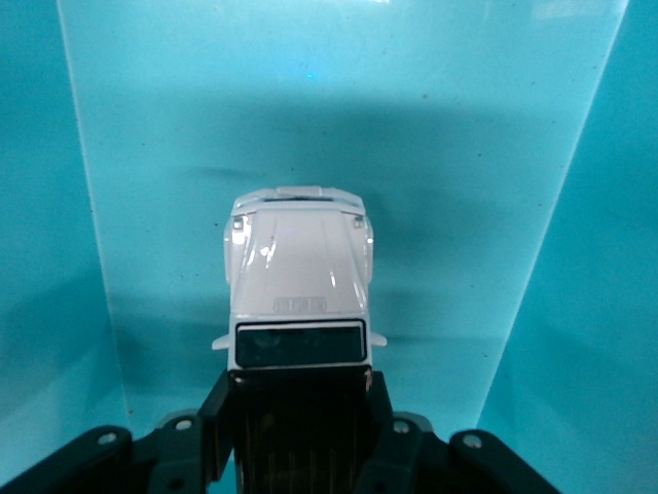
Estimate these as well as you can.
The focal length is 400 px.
Based on this photo, what's the distance between the small boxy white jeep toy seen at (x=296, y=293) and the surface at (x=50, y=148) in m? 0.115
Based on this photo, what's the distance between the surface at (x=621, y=212) and the surface at (x=340, y=388) in m? 0.127
Based on this photo, what's the distance between the surface at (x=117, y=250) and the surface at (x=449, y=237) in m? 0.162
Based on this photo, what's the distance between the surface at (x=536, y=443) and the surface at (x=516, y=466) in m? 0.117
Am I right that the surface at (x=449, y=237) is closer to the camera than the small boxy white jeep toy seen at (x=296, y=293), or not? True or false? False
Please identify which of the surface at (x=117, y=250) and the surface at (x=621, y=212) is nearest the camera. surface at (x=621, y=212)
Distance of the surface at (x=340, y=388) from the lens in m? 0.122
